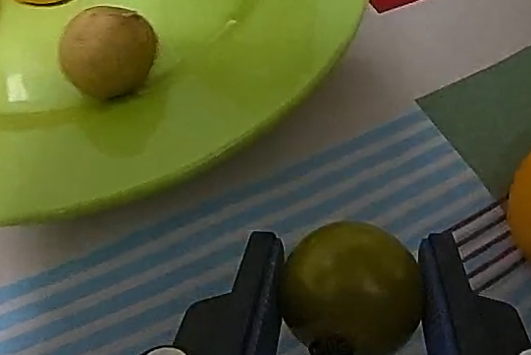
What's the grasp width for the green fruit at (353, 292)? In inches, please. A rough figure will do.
1 inch

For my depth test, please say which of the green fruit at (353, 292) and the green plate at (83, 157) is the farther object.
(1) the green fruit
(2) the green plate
2

